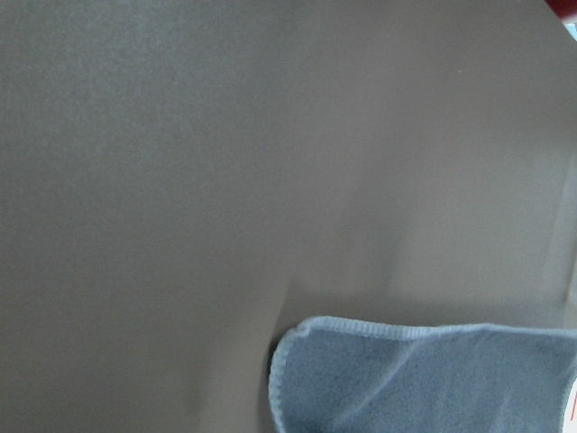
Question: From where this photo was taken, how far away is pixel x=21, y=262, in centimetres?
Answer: 13.5 cm

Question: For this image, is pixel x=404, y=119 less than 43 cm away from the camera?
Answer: yes

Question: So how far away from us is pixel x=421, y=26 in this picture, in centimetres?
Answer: 22.7 cm

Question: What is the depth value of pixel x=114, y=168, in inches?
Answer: 5.9 in

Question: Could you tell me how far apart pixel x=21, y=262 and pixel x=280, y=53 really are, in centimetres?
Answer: 12.9 cm

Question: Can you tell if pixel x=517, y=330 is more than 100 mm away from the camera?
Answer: yes

